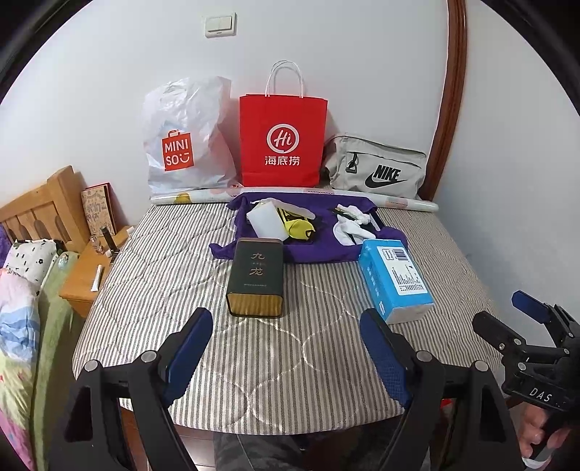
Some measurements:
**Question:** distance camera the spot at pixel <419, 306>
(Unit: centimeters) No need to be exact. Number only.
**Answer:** 30

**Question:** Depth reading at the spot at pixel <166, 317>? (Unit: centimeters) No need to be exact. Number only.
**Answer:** 32

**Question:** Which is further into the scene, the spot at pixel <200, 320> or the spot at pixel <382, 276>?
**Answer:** spot at pixel <382, 276>

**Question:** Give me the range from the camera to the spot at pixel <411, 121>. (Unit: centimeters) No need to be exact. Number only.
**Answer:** 61

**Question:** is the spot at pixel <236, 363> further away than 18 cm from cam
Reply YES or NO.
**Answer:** YES

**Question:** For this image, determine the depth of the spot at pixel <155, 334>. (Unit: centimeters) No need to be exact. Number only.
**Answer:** 29

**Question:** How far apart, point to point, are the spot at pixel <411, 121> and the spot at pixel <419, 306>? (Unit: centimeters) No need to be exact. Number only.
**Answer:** 68

